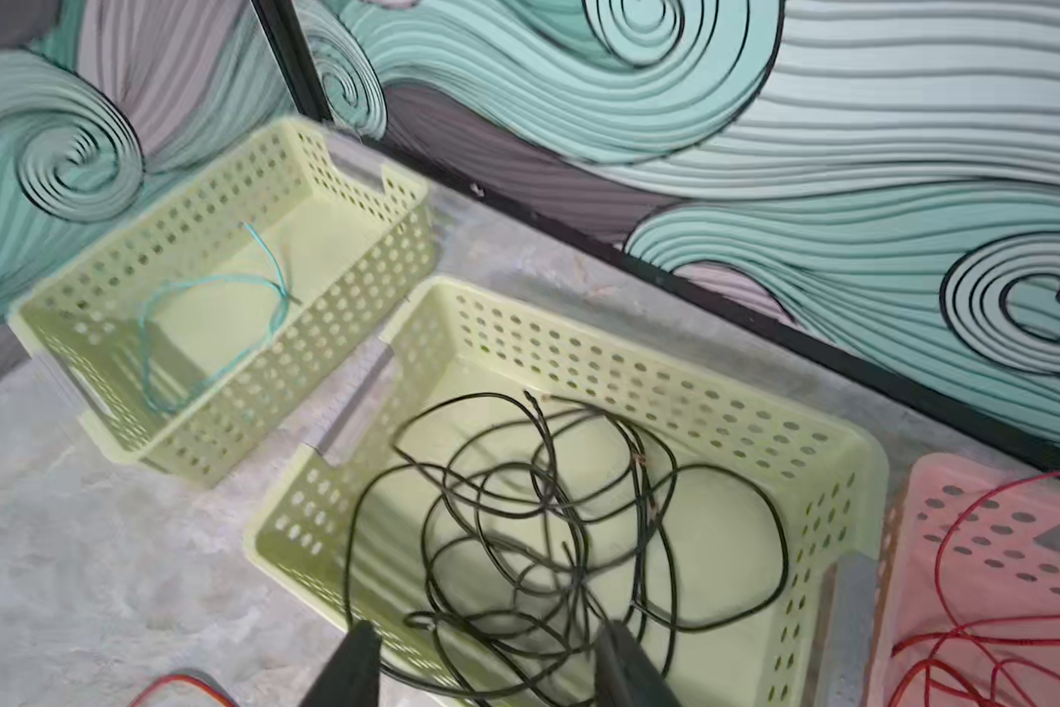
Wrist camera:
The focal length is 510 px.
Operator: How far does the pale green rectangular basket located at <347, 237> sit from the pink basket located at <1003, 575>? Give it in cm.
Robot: About 55.6 centimeters apart.
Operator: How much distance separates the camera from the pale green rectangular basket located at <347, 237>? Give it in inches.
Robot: That's 20.8 inches.
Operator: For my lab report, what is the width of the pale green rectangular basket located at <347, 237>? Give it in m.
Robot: My estimate is 0.303 meters.
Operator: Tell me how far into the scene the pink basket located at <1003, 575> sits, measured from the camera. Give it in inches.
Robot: The depth is 11.7 inches.
